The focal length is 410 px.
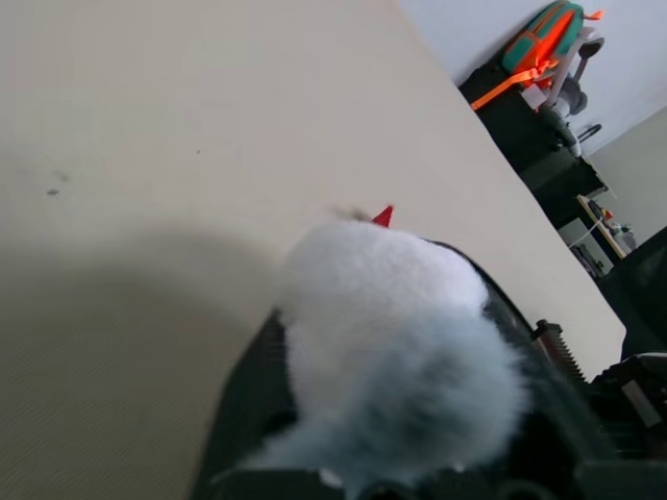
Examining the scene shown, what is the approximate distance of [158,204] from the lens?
0.451 feet

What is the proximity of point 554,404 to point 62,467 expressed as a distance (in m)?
0.10

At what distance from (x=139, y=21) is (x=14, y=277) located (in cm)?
14.0

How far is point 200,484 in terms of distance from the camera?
64 mm

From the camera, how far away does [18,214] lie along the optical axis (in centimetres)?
10.4

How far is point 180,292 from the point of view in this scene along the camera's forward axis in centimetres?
12.6

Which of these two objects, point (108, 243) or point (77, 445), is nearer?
point (77, 445)

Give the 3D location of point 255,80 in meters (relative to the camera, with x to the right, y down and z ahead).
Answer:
(-0.044, -0.096, 0.228)

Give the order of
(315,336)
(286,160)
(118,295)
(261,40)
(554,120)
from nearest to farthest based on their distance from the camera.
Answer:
(315,336)
(118,295)
(286,160)
(261,40)
(554,120)

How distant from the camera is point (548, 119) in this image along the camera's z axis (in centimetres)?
110.3

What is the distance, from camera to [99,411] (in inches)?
3.69

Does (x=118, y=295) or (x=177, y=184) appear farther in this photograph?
(x=177, y=184)

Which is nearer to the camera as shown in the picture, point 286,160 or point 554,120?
point 286,160

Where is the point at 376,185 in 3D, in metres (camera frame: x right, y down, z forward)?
(0.028, -0.043, 0.268)

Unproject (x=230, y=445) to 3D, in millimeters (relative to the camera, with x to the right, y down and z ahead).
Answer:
(-17, 33, 68)

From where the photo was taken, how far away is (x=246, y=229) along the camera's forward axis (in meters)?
0.16

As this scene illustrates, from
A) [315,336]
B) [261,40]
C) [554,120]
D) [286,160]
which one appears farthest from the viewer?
[554,120]

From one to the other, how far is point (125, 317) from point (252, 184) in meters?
0.09

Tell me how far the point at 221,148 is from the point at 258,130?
3.4 centimetres

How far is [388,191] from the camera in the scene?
27.7cm

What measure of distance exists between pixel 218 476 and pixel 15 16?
0.534ft

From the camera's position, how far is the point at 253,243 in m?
0.16

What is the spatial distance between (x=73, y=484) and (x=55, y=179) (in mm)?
80
